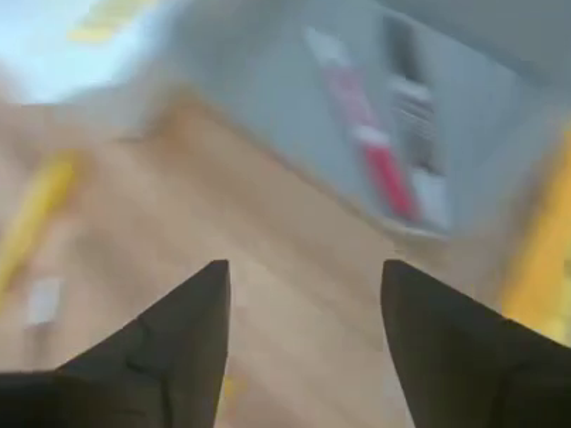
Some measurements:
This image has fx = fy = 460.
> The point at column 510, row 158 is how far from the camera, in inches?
10.4in
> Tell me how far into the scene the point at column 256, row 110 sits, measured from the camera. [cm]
30.6cm
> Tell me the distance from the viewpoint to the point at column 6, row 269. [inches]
12.7in
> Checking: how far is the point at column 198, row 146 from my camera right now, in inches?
12.4in
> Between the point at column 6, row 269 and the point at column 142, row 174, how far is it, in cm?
12.2cm
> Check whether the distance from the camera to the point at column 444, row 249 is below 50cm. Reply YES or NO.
YES
